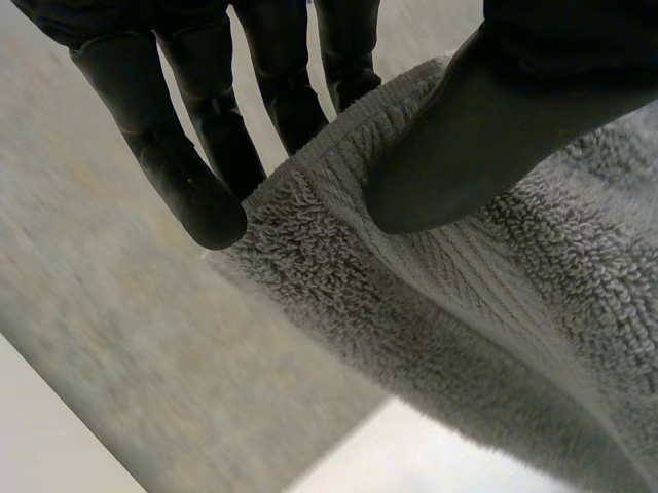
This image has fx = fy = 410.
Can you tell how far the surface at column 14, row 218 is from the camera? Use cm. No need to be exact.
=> Approximately 56 centimetres.
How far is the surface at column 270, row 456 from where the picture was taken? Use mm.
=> Roughly 646 millimetres from the viewpoint.
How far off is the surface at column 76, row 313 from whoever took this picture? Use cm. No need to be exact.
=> Maybe 58 centimetres.
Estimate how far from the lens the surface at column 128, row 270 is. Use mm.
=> Close to 595 millimetres.
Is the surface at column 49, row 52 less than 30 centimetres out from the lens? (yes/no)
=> No.
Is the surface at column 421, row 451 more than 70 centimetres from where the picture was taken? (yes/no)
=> No.
